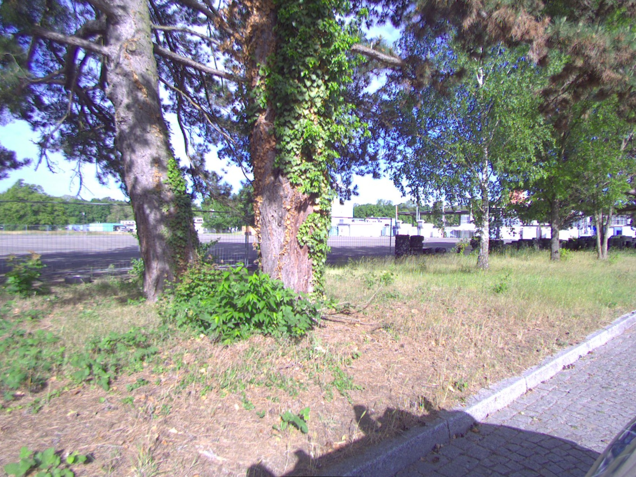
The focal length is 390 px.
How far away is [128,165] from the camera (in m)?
5.79

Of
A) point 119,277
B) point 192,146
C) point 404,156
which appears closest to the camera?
point 119,277

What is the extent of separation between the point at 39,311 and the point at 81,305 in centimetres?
53

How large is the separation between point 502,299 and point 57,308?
23.2ft

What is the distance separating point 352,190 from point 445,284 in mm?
5785

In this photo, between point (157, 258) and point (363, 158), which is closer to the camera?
point (157, 258)

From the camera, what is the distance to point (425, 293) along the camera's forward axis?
7339mm

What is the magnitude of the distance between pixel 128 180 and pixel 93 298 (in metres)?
2.32

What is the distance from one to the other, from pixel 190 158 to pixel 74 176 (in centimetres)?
339

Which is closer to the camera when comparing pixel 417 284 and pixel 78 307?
pixel 78 307

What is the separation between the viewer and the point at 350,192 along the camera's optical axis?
13.4m

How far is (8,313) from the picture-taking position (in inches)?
203

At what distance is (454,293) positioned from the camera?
7468mm

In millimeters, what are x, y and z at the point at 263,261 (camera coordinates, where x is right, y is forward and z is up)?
(-658, 4792, -265)

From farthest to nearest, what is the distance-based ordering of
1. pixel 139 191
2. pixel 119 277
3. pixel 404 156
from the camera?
pixel 404 156 > pixel 119 277 > pixel 139 191

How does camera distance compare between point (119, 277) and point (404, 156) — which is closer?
point (119, 277)

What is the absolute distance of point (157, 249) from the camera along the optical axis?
571 centimetres

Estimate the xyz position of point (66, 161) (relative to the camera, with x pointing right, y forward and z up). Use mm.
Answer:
(-7485, 11704, 2215)

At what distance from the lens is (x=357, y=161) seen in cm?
1214

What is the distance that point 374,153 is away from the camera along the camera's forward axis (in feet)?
36.2

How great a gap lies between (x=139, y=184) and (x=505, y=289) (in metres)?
6.52

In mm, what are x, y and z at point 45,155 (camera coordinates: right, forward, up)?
(-6529, 9415, 1915)

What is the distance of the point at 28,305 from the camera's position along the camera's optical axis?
5854 millimetres
